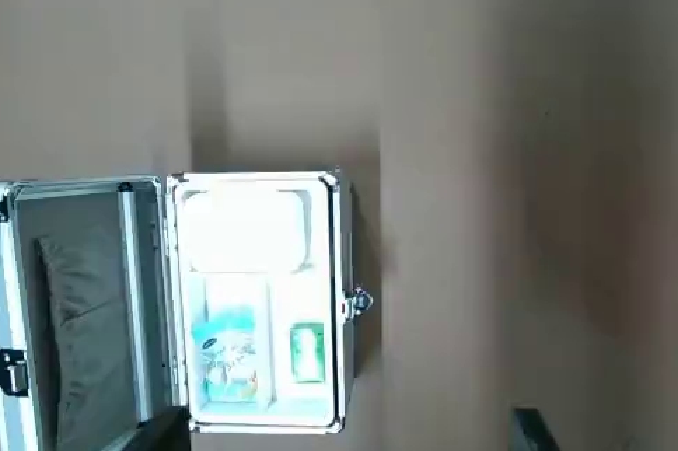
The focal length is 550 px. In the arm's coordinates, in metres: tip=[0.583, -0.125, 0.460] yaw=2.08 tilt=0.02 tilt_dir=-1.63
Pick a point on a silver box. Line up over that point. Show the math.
Silver box: at (150, 212)
Going straight down, the gripper lands at: (389, 238)
Offset right in the image ≈ -0.219 m
Offset up in the image ≈ 0.036 m
Image right, in the arm's axes = (cos(yaw), sin(yaw)) = (cos(2.08), sin(2.08)) = (-0.487, 0.873)
Image up, in the arm's axes = (-sin(yaw), cos(yaw)) = (-0.873, -0.487)
Move = offset right · image right + offset up · image up = -0.219 · (-0.487, 0.873) + 0.036 · (-0.873, -0.487) = (0.075, -0.209) m
New position = tip + move = (0.583, -0.125) + (0.075, -0.209) = (0.658, -0.334) m
Distance to move = √(0.075² + (-0.209)²) = 0.222 m
Lined up to begin with (within 0.02 m)? 0.222 ≥ 0.02, so no
